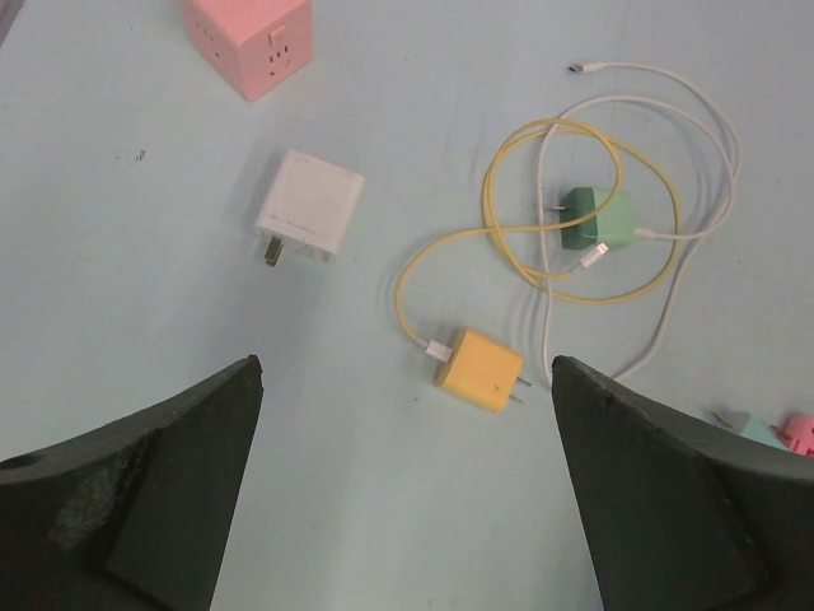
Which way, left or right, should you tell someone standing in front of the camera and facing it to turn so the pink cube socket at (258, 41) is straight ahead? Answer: right
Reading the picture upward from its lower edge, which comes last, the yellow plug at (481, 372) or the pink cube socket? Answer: the pink cube socket
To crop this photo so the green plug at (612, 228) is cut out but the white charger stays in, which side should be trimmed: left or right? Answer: right
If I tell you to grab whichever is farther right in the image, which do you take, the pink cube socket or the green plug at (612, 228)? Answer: the green plug
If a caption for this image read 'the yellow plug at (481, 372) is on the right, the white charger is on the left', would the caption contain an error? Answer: no
